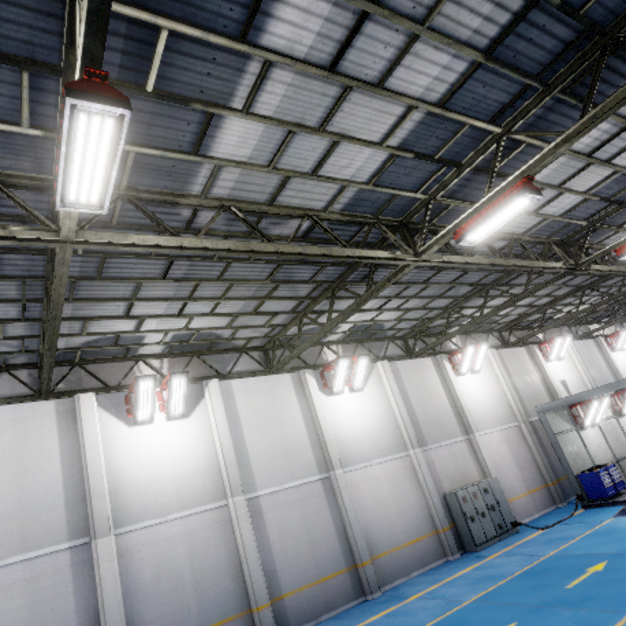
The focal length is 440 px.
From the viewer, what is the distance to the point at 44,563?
9.84m

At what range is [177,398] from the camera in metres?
13.1

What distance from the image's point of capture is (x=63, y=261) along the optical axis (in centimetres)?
653

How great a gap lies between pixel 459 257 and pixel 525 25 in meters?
5.47

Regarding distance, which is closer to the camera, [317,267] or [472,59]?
[472,59]

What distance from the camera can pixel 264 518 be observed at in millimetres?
13408

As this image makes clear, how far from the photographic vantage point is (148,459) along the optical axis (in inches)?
485

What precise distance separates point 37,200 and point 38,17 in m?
2.95

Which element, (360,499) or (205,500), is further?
(360,499)

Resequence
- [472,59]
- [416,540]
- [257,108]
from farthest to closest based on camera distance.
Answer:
[416,540] → [472,59] → [257,108]

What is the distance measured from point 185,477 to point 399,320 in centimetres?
1048

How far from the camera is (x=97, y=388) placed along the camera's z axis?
12.5 metres

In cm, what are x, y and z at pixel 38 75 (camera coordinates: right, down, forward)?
(-333, -286, 516)

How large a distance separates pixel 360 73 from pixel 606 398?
21311mm

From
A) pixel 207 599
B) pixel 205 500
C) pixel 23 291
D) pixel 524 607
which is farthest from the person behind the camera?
pixel 205 500

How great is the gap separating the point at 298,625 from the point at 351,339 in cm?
1072

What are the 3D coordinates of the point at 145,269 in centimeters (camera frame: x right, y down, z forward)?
(-377, -94, 952)

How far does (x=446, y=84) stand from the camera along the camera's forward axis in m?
7.60

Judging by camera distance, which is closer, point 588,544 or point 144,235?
point 144,235

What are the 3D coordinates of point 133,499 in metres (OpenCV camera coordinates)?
(-5.11, 5.30, 11.61)

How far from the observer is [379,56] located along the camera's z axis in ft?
21.9

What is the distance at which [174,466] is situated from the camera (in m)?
12.6

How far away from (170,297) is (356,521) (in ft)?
32.7
